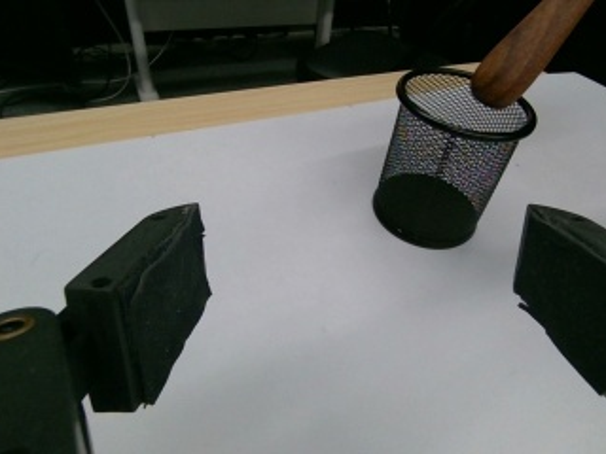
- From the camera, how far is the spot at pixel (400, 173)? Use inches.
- 10.8in
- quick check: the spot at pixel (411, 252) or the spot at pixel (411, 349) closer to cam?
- the spot at pixel (411, 349)
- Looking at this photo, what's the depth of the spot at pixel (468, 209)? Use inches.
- 10.7in
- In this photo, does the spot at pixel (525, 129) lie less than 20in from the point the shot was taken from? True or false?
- true
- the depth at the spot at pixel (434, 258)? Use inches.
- 11.3in
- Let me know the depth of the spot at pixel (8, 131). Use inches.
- 15.0in
